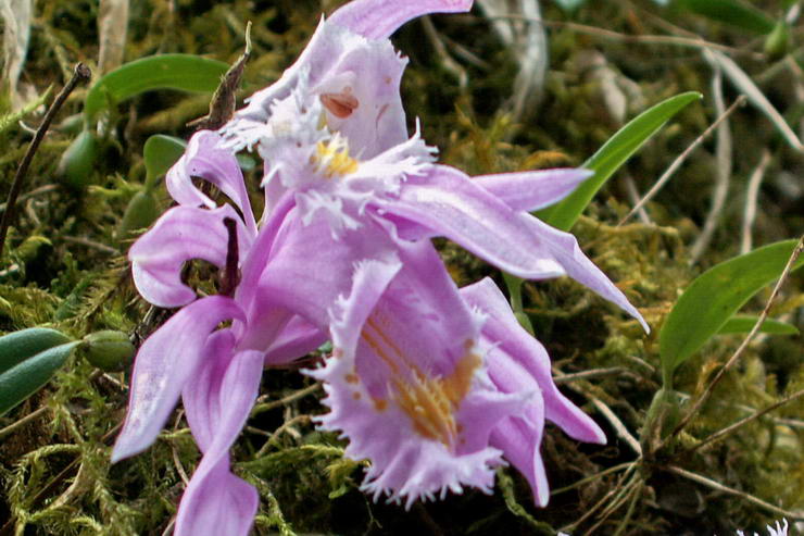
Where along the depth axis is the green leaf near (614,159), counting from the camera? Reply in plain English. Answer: By my estimate, the green leaf near (614,159) is 10.1 inches from the camera.
